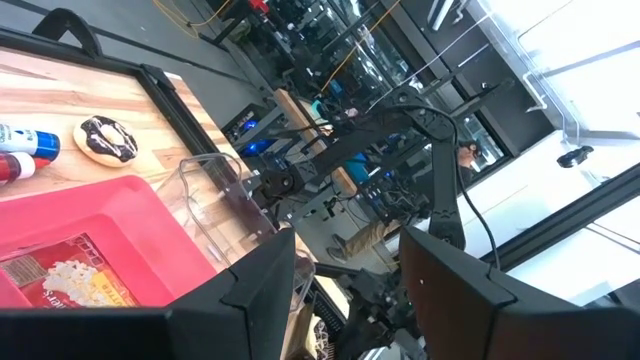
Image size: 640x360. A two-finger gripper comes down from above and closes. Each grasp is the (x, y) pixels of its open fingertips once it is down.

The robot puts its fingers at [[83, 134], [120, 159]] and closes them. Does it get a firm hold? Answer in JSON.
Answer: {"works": false, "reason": "too_narrow"}

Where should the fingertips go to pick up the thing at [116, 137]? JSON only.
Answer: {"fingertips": [[73, 124], [130, 165]]}

